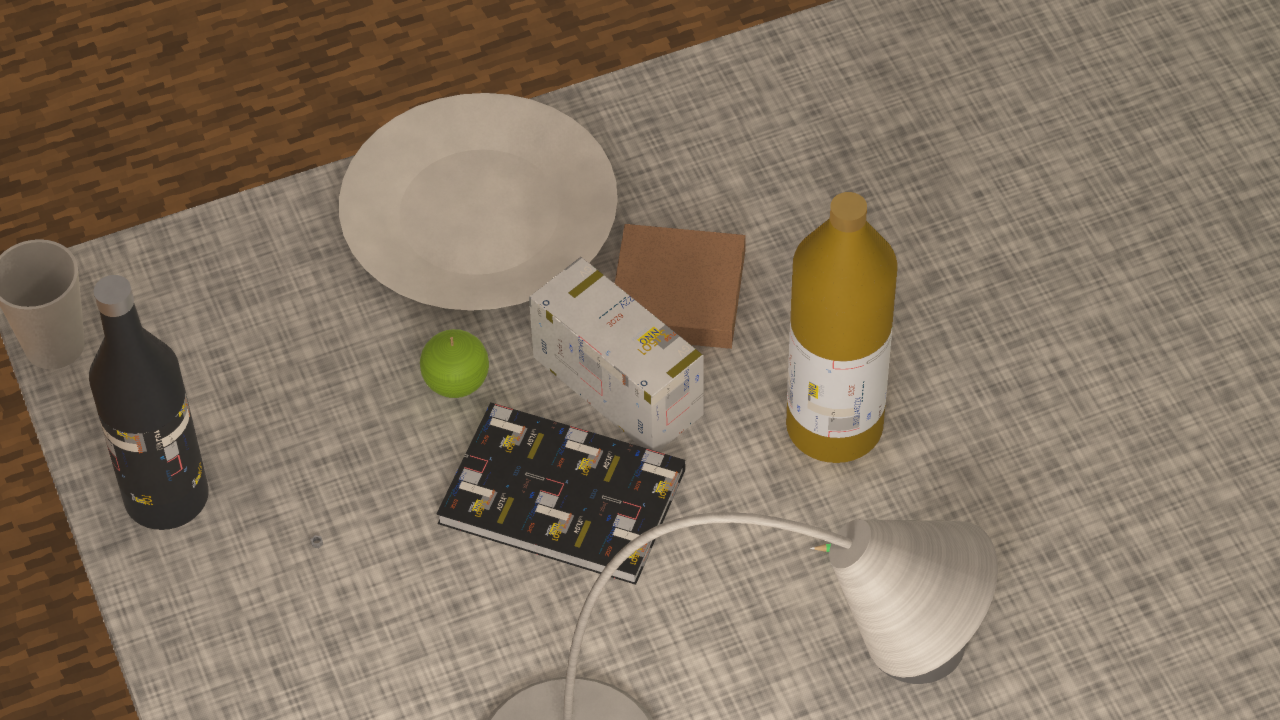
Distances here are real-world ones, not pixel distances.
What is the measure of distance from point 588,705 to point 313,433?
386 millimetres

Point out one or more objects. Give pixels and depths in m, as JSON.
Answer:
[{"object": "box", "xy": [685, 279], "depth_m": 2.753}, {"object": "bottle", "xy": [840, 335], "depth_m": 2.509}]

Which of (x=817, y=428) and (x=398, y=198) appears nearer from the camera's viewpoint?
(x=817, y=428)

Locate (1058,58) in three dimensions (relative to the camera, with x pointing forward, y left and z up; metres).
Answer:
(2.942, -0.413, 0.298)

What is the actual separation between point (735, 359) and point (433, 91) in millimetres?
1154

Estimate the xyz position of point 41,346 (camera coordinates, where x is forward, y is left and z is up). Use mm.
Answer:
(2702, 543, 12)

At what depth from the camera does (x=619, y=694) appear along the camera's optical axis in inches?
98.79

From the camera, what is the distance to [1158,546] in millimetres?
2608

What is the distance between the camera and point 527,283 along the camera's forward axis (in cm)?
277.1

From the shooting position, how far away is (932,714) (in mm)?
2514

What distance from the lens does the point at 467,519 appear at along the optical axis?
261.6cm

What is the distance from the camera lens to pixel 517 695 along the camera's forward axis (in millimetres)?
2510

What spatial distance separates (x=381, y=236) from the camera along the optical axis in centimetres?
281.1

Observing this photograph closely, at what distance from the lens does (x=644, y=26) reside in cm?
383.8

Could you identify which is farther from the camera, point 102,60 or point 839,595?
point 102,60

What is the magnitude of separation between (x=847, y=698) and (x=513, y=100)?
2.353ft

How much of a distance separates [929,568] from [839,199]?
0.409 metres

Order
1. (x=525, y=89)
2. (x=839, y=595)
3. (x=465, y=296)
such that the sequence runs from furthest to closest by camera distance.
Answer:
1. (x=525, y=89)
2. (x=465, y=296)
3. (x=839, y=595)
